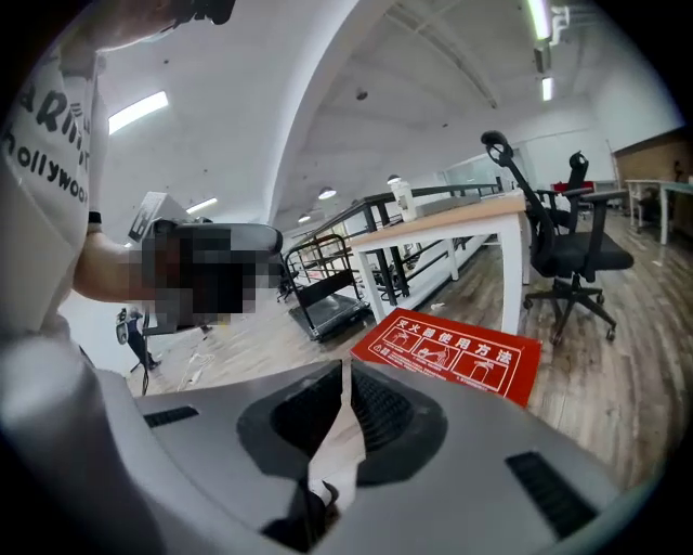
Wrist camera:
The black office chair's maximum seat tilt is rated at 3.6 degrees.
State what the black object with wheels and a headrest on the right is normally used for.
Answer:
Sitting at a desk
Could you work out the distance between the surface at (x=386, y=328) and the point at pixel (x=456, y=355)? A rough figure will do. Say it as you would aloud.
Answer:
seven inches
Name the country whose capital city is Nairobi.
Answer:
Nairobi is the capital city of Kenya.
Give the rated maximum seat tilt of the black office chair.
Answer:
The chair's maximum seat tilt is rated at 3.6 degrees.
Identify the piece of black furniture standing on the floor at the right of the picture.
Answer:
It is a black office chair with a headrest and wheels.
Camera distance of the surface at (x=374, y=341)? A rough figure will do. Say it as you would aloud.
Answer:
fifteen inches
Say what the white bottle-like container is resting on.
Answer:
The white bottle-like container is on the table with the wooden top.
